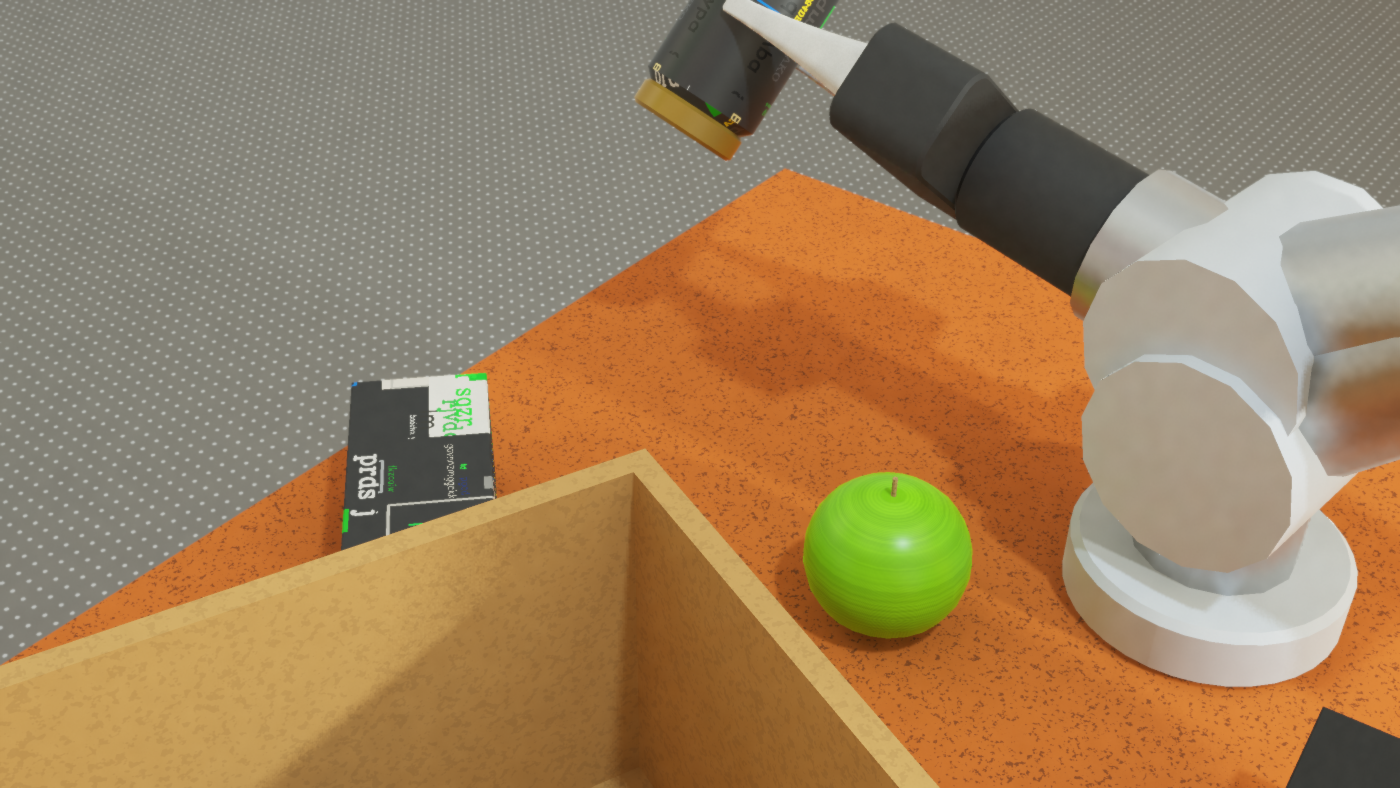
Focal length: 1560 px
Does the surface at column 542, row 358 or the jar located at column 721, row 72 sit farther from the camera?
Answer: The surface at column 542, row 358.
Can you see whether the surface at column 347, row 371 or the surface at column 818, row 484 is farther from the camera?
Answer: The surface at column 347, row 371.
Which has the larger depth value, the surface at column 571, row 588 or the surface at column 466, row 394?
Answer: The surface at column 466, row 394.
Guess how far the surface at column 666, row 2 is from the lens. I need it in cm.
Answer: 321.1 cm.
